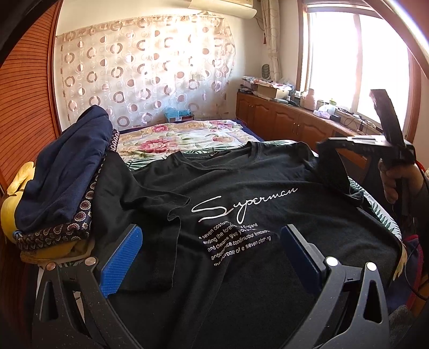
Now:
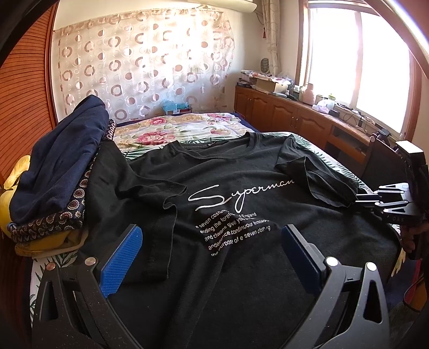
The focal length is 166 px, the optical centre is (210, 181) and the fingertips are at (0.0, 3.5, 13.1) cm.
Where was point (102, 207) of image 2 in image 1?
[108, 219]
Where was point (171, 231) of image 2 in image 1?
[175, 242]
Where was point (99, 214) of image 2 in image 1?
[105, 225]
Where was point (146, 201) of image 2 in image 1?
[150, 213]
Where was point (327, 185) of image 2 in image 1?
[328, 194]
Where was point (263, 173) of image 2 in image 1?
[265, 184]
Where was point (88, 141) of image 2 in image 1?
[92, 152]
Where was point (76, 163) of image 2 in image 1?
[81, 175]
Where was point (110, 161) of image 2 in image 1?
[115, 173]
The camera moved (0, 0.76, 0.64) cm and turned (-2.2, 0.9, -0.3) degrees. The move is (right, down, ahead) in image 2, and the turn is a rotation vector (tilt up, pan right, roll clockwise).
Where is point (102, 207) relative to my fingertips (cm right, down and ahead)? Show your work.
Same point in image 1: (108, 219)
Lens distortion: too large to triangulate
Depth ≈ 15.6 cm
Right of the camera ≈ -12.1 cm
Down from the camera ≈ 3.0 cm
Offset = (right, down, depth) − fingertips = (-12.1, 3.0, 15.6) − (0.0, 3.5, 13.1) = (-12.1, -0.5, 2.5) cm
Between the fingers? no
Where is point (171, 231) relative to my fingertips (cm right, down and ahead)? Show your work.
Same point in image 1: (175, 242)
Lens distortion: small
Without the rotation = (175, 242) rotated by (2.2, -0.9, 0.3) degrees = (172, 235)
Parallax in y = 235 − 231 = 4 px, too small to triangulate
Depth ≈ 16.9 cm
Right of the camera ≈ -4.2 cm
Down from the camera ≈ 5.3 cm
Offset = (right, down, depth) − fingertips = (-4.2, 5.3, 16.9) − (0.0, 3.5, 13.1) = (-4.2, 1.8, 3.8) cm
Between the fingers? no
